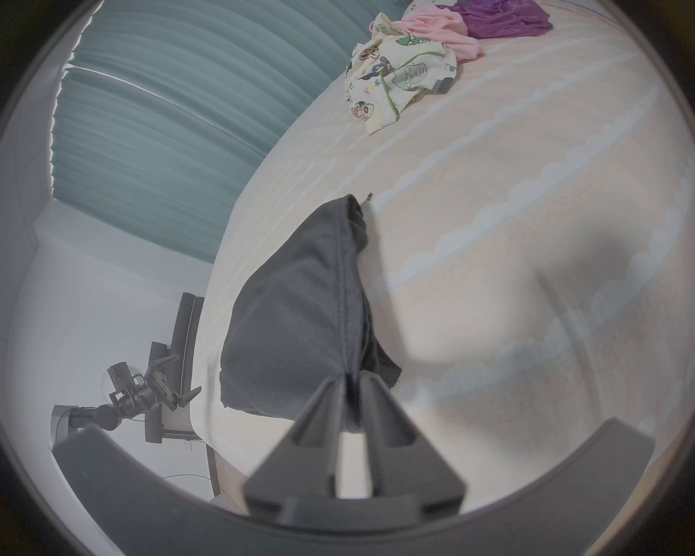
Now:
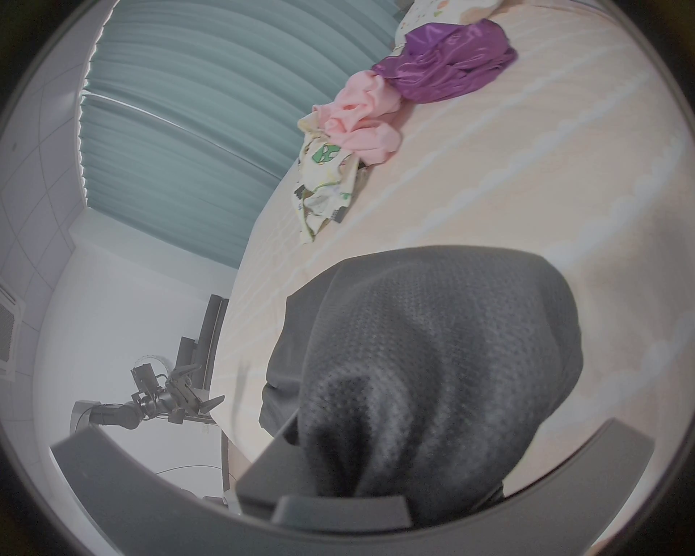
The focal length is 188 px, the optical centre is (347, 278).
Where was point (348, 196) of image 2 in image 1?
[453, 68]
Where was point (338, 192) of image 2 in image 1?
[443, 62]
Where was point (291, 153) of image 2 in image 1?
[279, 129]
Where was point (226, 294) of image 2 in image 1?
[200, 290]
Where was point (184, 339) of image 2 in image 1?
[154, 344]
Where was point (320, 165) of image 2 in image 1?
[409, 46]
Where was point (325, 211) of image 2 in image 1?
[424, 82]
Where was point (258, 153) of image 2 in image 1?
[244, 129]
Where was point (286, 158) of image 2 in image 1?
[274, 134]
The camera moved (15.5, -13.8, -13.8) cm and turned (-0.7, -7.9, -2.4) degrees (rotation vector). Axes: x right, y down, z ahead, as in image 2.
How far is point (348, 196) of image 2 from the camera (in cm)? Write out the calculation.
Match in image 1: (453, 68)
Lens distortion: too large to triangulate
Depth by eye ≈ 24.6 cm
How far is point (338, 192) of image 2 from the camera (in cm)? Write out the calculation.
Match in image 1: (443, 62)
Lens distortion: too large to triangulate
Depth by eye ≈ 24.6 cm
